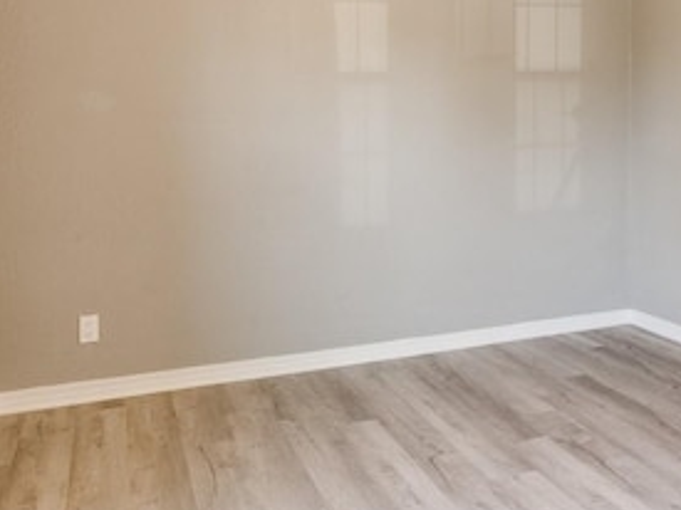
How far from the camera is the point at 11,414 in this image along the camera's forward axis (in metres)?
3.84

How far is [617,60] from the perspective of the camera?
4.46 meters

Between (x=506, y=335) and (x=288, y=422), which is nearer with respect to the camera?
(x=288, y=422)

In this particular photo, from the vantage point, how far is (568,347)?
14.1ft

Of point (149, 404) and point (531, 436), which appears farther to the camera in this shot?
point (149, 404)

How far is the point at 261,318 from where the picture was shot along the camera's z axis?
4.10 metres

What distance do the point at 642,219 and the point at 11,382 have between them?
11.1 ft

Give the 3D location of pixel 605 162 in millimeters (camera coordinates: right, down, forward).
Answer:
(1662, -573, 4544)

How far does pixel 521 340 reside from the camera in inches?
177

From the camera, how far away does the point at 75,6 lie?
12.0 feet

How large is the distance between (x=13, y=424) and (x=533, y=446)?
2199 millimetres

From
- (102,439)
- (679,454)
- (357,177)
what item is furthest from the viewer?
(357,177)

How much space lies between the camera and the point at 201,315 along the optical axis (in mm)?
4019

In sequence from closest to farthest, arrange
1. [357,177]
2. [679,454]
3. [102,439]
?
[679,454], [102,439], [357,177]

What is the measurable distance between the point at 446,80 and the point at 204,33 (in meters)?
1.29

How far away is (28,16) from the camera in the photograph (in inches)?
143

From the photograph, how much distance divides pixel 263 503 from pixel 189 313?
4.55 feet

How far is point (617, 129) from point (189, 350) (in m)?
2.76

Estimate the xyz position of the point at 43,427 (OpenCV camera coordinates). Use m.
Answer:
(-1.18, 0.69, 3.69)

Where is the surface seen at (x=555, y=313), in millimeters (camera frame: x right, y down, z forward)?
(1327, 360, 4595)

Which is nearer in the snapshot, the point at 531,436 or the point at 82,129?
the point at 531,436

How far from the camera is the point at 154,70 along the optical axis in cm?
379

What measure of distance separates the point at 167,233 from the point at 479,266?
1679mm
